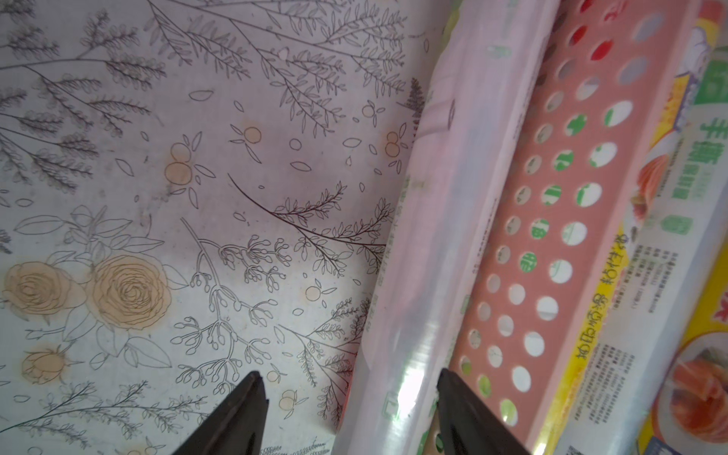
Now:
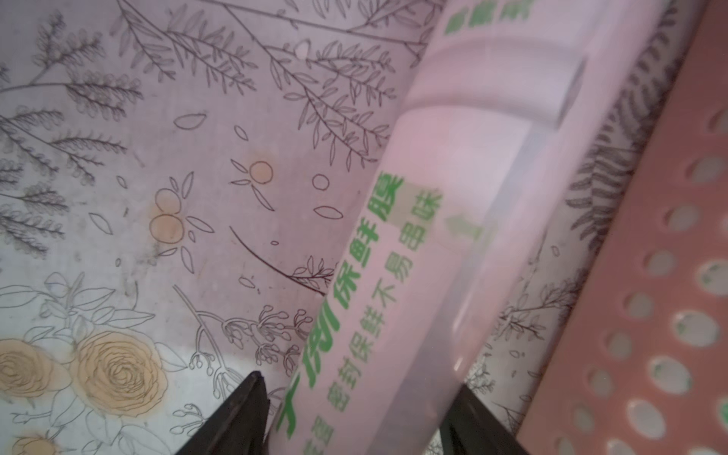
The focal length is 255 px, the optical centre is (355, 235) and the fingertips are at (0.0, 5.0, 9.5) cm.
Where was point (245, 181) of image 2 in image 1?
[240, 140]
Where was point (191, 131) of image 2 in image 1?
[201, 102]
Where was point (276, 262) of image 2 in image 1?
[262, 201]
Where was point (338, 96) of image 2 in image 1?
[307, 86]
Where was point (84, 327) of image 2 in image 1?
[102, 251]
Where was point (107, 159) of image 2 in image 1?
[134, 118]
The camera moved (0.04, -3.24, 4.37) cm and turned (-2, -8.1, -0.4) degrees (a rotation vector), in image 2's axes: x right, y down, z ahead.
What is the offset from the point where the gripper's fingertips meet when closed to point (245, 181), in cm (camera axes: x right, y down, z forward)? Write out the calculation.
Match in image 1: (240, 140)
Lens distortion: small, but non-square pixels can throw off triangulation
Depth by eye ≈ 9.4 cm
Right of the camera = (x - centre x) * depth / focal length = (245 - 355) * 9.4 / 255 = -4.1 cm
Down from the camera = (y - centre y) * depth / focal length = (181 - 235) * 9.4 / 255 = -2.0 cm
From the fingertips = (right, down, depth) - fingertips = (-4.1, -2.0, 9.4) - (0.0, 5.0, 9.5) = (-4.1, -7.0, -0.1) cm
Is that point where the fingertips would close? no
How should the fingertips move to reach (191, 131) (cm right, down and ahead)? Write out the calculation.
Match in image 1: (201, 102)
Lens distortion: small
Without the rotation = (201, 102) rotated by (2, 8.1, 0.4) degrees = (245, 99)
Disparity in x = 245 - 191 = 54 px
Pixels from centre = 245 - 355 = -110 px
Depth = (focal length * move right - pixels from centre * move ahead) / disparity = (255 * 0.04 - (-110) * 4.37) / 54 = (10.2 - (-480.7)) / 54 = 490.9 / 54 = 9.1 cm
Right of the camera ≈ -5.9 cm
Down from the camera ≈ -3.5 cm
From the fingertips = (right, down, depth) - fingertips = (-5.9, -3.5, 9.1) - (0.0, 5.0, 9.5) = (-5.9, -8.5, -0.4) cm
Is that point where the fingertips would close? no
